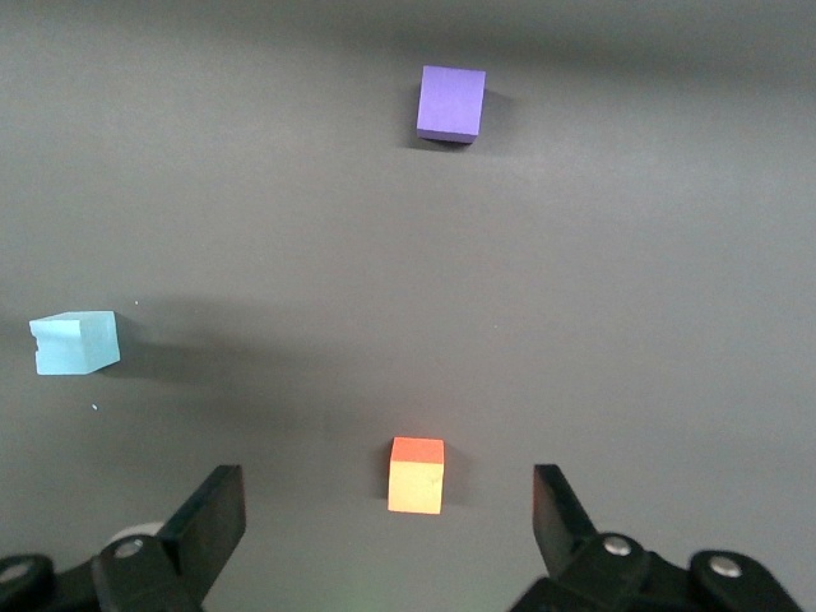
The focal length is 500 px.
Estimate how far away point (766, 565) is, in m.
0.621
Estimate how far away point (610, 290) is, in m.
0.564
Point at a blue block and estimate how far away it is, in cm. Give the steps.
Position in the image: (75, 342)
Edges: (72, 313), (79, 374)
Size in the image = sqrt((79 - 72)^2 + (374 - 313)^2) = 61 px
True size: about 7.0 cm
Distance from the camera = focal length * true size / size in the image = 500 * 7.0 / 61 = 57.4 cm
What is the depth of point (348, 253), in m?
0.570
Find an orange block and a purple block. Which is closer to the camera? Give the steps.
Orange block: at (417, 474), depth: about 55.4 cm
Purple block: at (451, 103), depth: about 48.1 cm
Depths: 48.1 < 55.4
Closer: purple block
